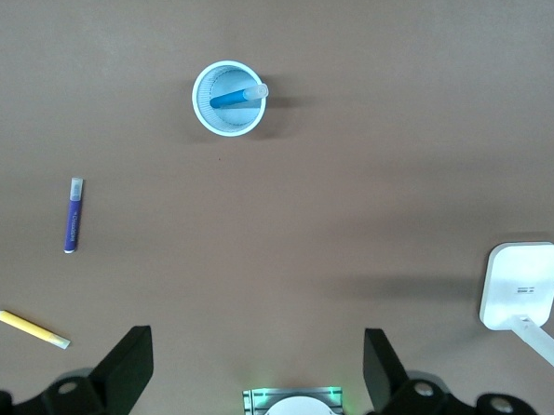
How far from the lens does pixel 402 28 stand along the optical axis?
503 millimetres

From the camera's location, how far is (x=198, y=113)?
0.454 meters

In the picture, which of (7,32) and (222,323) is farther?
(222,323)

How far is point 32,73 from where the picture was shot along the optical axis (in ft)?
1.737

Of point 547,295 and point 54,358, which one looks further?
point 54,358

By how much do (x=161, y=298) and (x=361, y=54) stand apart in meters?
0.521

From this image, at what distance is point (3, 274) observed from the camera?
635mm

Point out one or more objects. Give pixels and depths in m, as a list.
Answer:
- blue cup (209,115): 0.483 m

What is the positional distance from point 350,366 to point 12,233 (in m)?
0.646

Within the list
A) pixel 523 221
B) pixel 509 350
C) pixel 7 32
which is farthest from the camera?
pixel 509 350

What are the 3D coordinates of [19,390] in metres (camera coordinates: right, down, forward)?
(-0.505, 0.359, 0.714)

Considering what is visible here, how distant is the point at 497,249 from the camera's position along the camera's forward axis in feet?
1.974

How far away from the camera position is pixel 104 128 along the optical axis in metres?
0.554

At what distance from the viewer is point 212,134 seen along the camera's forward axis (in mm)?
554

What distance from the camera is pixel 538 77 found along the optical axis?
0.521m

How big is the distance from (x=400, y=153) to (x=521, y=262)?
0.288m

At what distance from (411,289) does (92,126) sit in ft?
1.942

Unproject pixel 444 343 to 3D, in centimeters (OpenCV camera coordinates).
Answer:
(31.7, 25.8, 67.0)
